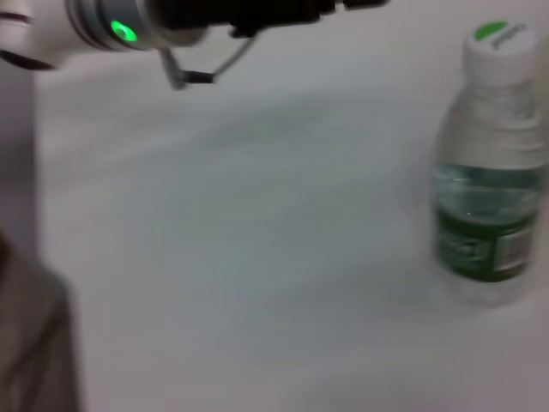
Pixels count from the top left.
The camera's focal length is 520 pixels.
<question>Nearer to camera: the spot at (114,254), or the bottle at pixel (491,164)?</question>
<answer>For the spot at (114,254) versus the bottle at pixel (491,164), closer to the camera is the bottle at pixel (491,164).</answer>
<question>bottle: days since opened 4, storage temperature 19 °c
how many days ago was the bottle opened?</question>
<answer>it was opened 4 days ago.</answer>
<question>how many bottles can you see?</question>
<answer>there's just one bottle.</answer>
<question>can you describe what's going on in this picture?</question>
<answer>a clear plastic bottle with a green label stands on a plain white surface. part of a white and black robot arm with a glowing green light reaches in along the top, and there's something dark and brownish at the lower left edge. the whole shot is a bit blurry.</answer>
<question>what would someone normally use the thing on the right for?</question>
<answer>it's normally used for holding something to drink.</answer>
<question>From this vantage point, how far off is the spot at (87,257)? Measure in centimeters.</question>
<answer>Relative to the camera, the spot at (87,257) sits at a depth of 44.6 centimetres.</answer>
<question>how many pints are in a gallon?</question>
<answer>there are 8 pints in a gallon.</answer>
